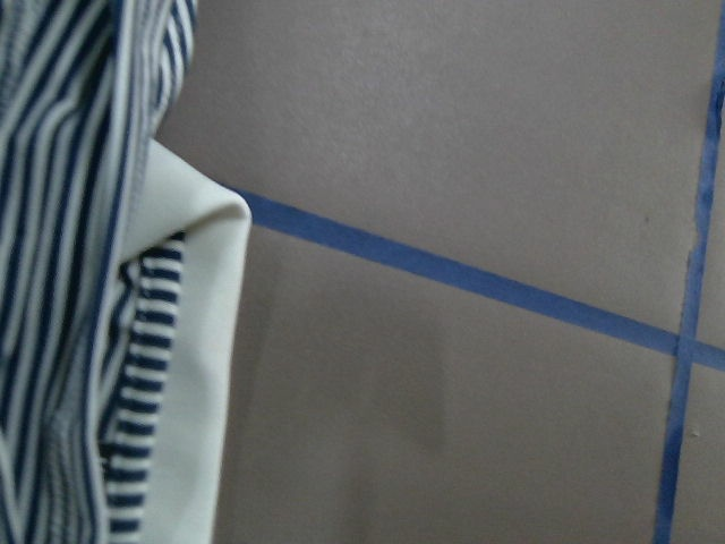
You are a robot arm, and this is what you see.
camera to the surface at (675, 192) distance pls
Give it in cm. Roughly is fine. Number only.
26

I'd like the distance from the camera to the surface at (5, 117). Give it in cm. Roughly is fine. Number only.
15

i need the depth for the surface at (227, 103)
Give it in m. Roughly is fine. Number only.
0.19

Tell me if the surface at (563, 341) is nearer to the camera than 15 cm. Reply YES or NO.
NO.

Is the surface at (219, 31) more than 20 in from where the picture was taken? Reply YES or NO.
NO.

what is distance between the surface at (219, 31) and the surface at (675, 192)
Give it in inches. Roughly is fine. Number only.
9

